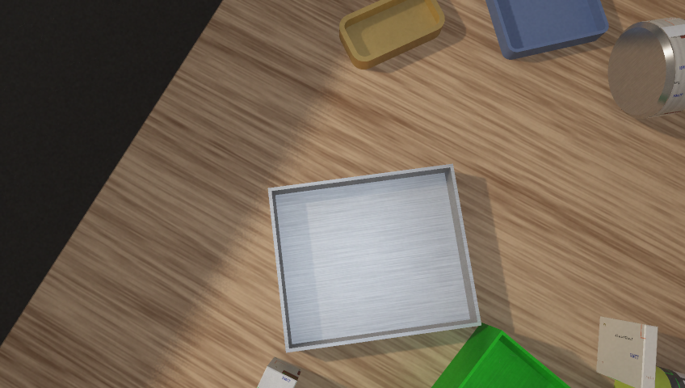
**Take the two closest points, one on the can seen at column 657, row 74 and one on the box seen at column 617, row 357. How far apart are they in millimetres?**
180 mm

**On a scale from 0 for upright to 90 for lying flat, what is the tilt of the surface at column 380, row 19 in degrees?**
90°

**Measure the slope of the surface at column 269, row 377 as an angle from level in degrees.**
0°

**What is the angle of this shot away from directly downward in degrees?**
9°

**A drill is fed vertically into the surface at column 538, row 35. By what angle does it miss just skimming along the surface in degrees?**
90°

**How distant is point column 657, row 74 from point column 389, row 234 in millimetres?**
264 mm

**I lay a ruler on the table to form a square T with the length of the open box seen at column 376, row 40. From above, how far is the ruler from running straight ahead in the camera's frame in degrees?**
26°

